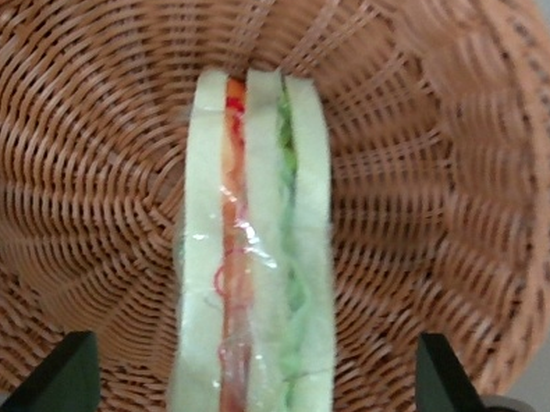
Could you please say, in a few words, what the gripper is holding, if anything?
Nothing; it's empty.

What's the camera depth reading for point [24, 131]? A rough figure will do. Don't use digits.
Twenty-four centimetres

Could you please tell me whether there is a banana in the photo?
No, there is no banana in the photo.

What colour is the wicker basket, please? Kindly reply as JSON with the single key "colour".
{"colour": "brown"}

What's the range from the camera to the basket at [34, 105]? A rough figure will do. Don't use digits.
Twenty-four centimetres

